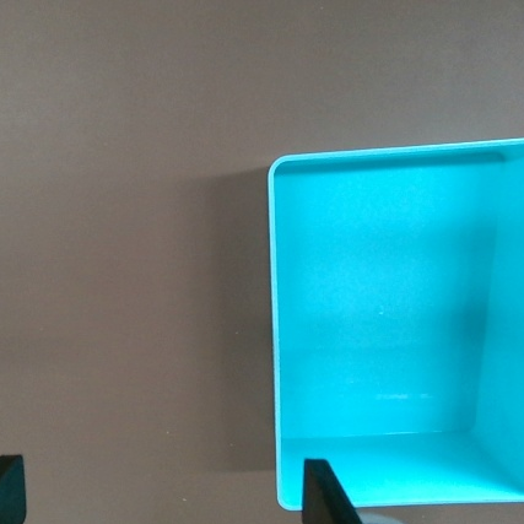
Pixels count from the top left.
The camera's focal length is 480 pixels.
Is the bin at (392, 307) to the gripper's left or to its right?
right
Looking through the gripper camera, what's the vertical distance between the gripper's aim line and the bin at (392, 307)? A rough figure will do.
1 centimetre up
tcp to the bin at (392, 307) along the approach axis, how far
A rough figure will do.
~33 centimetres
